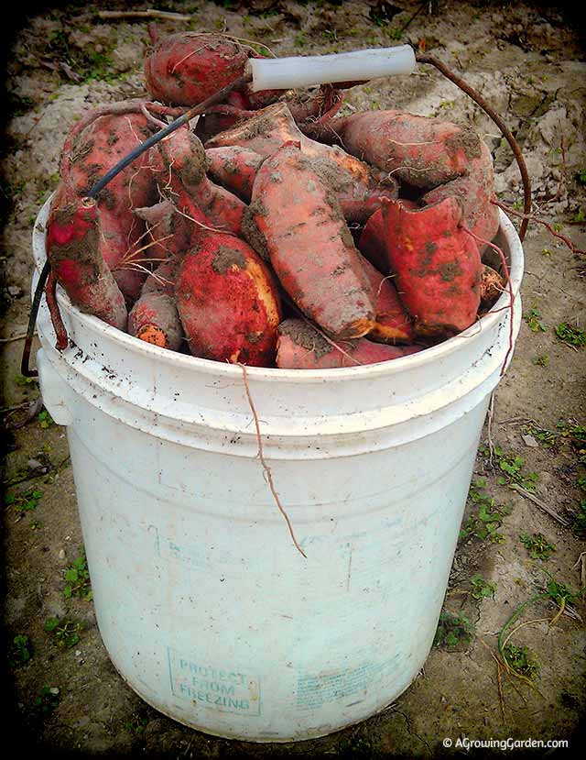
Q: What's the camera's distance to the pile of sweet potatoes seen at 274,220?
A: 27.7 inches
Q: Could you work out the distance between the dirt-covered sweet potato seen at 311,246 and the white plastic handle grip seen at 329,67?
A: 4.5 inches
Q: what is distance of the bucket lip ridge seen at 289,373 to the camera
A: 25.1 inches
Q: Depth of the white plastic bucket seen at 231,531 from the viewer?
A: 28.0 inches
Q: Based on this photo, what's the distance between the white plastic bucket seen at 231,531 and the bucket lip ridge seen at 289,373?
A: 5.2 inches
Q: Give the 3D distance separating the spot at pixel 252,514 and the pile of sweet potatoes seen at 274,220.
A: 7.5 inches
